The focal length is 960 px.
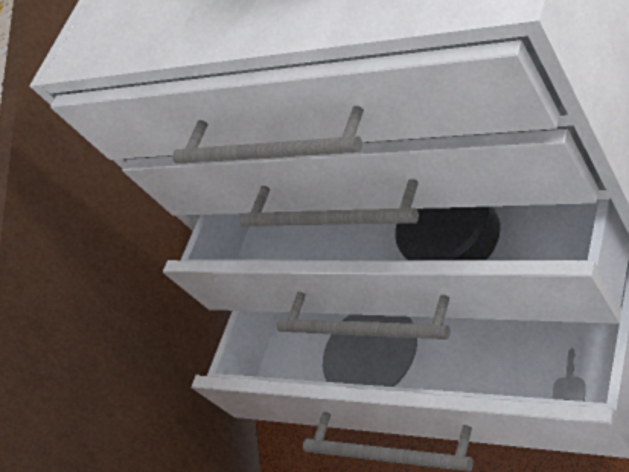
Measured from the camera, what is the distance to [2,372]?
2.536ft

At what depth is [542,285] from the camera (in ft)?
2.221

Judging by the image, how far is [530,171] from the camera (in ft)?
2.117

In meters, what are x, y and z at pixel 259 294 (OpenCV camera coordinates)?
(-0.047, 0.051, 0.854)

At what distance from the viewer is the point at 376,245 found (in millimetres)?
857

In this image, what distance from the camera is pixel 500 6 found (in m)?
0.555

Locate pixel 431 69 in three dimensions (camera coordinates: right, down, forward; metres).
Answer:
(0.072, -0.102, 0.583)

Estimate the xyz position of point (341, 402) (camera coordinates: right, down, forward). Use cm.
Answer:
(2.4, 13.9, 81.3)

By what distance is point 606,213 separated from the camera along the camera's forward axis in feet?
2.227

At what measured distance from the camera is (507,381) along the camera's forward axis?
2.672ft

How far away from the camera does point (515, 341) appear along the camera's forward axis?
0.831 metres

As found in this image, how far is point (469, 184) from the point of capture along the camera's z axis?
685 millimetres
